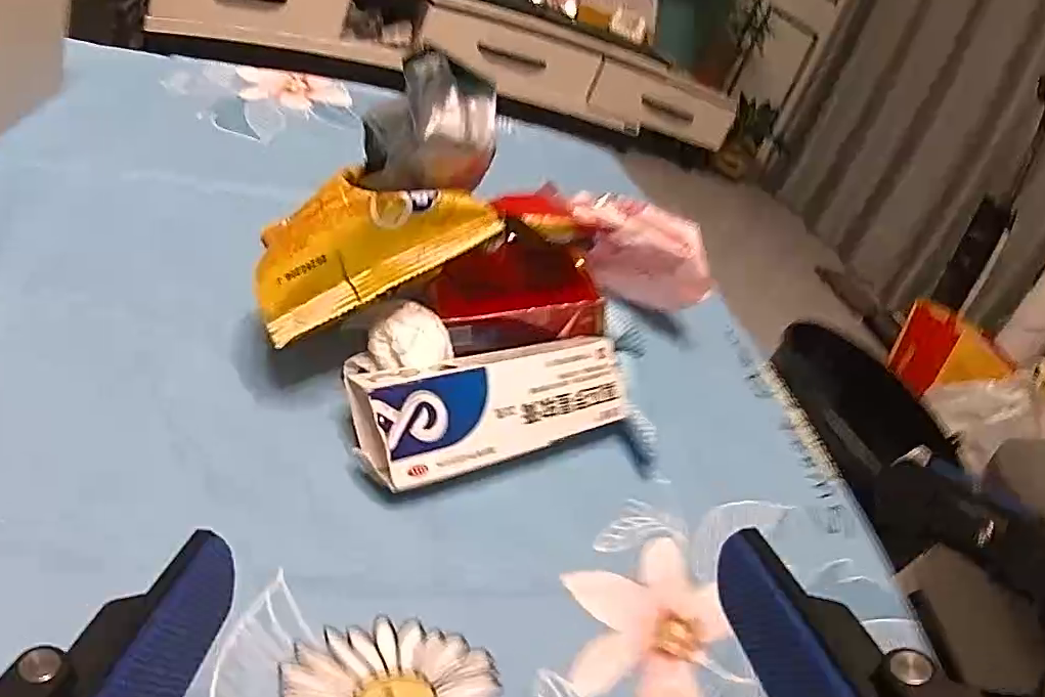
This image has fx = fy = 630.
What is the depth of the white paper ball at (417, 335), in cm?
28.0
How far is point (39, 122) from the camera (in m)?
0.365
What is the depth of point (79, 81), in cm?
42.8
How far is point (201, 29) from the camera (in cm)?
152.5
